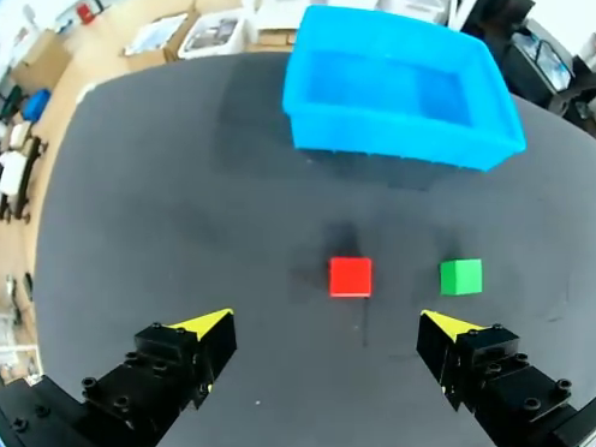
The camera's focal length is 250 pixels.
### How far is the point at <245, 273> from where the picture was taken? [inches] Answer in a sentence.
Relative to the camera, the point at <245, 273> sits at a depth of 8.5 inches.

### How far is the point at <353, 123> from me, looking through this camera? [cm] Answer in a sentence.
The camera is separated from the point at <353, 123> by 18.8 centimetres.

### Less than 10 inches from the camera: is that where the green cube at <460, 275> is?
Yes.

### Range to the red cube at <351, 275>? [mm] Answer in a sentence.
The camera is separated from the red cube at <351, 275> by 185 millimetres.

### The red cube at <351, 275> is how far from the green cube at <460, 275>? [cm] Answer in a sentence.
The vector from the green cube at <460, 275> to the red cube at <351, 275> has a length of 9.7 centimetres.

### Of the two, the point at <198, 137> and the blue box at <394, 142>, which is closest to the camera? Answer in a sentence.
Of the point at <198, 137> and the blue box at <394, 142>, the shallower in depth is the blue box at <394, 142>.

